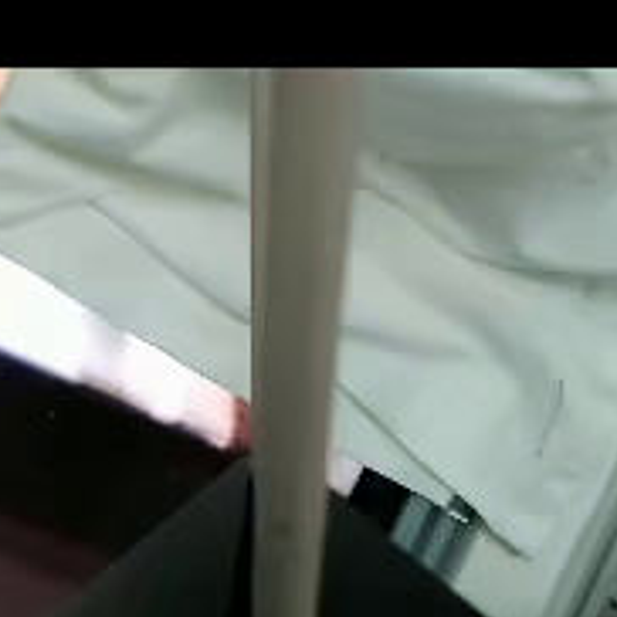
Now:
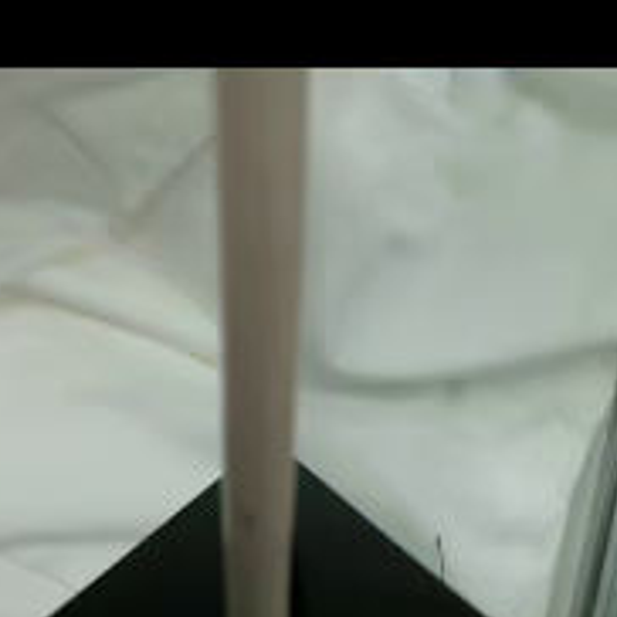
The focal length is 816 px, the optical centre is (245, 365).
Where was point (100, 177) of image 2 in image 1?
[382, 99]
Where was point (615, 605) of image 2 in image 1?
out of view
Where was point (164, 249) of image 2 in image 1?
[413, 155]
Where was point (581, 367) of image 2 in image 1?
out of view
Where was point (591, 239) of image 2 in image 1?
out of view
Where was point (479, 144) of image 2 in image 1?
out of view
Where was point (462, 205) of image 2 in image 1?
[616, 162]
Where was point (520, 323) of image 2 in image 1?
out of view
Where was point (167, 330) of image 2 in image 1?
[405, 210]
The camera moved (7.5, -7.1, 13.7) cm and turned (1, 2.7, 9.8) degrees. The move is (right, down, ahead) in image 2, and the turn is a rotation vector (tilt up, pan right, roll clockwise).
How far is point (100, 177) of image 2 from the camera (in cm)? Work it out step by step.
In image 1: (382, 99)
Lens distortion: small
Corrected for the turn = (382, 99) rotated by (-1, -2.7, -9.8) degrees = (297, 100)
Shift in x = 297 - 100 = 197 px
Pixels from centre = 297 - 245 = 52 px
Depth = (focal length × move right - pixels from centre × move ahead) / shift = (816 × 7.5 - 52 × 13.7) / 197 = (6120 - 712.4) / 197 = 5407.6 / 197 = 27.4 cm
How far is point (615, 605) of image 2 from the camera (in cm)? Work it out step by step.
In image 1: out of view, so can't triangulate
Estimated depth ≈ 33.0 cm
